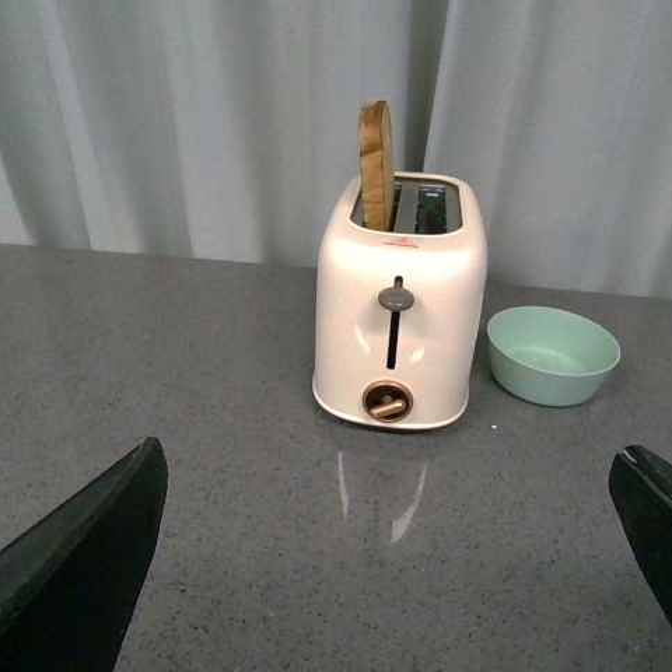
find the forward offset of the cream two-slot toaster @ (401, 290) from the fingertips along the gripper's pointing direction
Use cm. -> about 26.0 centimetres
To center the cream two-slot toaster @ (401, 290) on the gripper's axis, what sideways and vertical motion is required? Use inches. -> right by 1.4 inches, down by 3.3 inches
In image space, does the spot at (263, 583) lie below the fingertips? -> yes
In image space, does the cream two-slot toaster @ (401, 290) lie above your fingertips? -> yes
